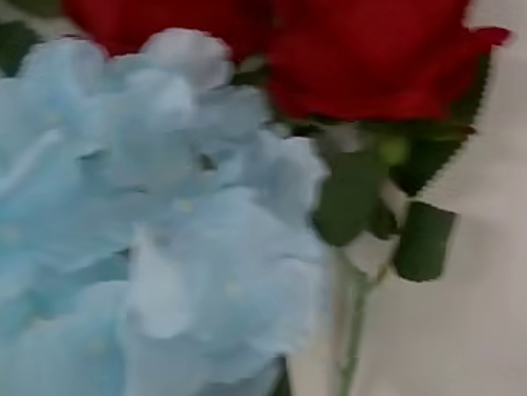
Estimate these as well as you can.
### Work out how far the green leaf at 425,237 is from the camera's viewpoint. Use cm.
24.0 centimetres

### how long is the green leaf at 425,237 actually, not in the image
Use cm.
3.5 centimetres

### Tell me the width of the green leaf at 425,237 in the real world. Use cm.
2.0 centimetres

